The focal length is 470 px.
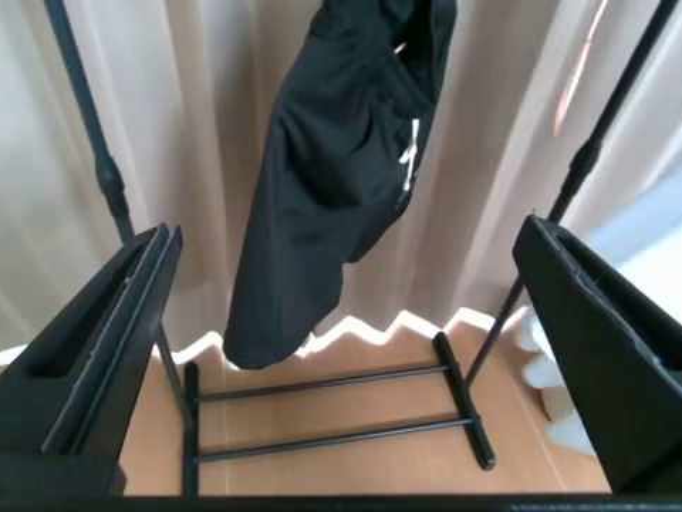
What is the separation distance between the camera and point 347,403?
131.0 cm

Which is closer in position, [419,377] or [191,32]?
[191,32]

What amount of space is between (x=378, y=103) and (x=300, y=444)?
0.963 metres

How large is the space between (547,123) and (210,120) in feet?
2.404

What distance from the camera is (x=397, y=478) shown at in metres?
1.180

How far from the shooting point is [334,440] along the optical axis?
1.223 m

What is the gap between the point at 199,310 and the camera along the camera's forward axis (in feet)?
4.082

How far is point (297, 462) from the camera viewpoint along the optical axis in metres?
1.186

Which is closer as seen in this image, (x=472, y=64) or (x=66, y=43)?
(x=66, y=43)

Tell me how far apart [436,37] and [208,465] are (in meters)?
1.090

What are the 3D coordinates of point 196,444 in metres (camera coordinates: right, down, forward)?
(-0.376, 0.491, 1.186)

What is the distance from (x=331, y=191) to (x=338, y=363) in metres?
0.939

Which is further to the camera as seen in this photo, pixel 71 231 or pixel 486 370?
pixel 486 370

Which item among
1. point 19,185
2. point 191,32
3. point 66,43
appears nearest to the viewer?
point 66,43

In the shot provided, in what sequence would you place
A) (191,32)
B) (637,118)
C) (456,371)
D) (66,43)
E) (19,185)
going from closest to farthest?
(66,43) < (191,32) < (19,185) < (637,118) < (456,371)

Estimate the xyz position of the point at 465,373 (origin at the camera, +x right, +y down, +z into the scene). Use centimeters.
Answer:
(37.0, 35.0, 140.7)

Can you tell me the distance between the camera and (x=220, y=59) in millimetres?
749

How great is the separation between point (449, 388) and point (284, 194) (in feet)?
3.403

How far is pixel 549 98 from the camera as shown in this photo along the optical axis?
1001mm

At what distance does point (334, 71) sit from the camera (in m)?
0.471

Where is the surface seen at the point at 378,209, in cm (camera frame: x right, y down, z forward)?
(6.0, -7.5, 75.5)

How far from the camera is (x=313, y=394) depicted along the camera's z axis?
1.319 metres

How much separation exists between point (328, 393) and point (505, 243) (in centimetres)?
65.1
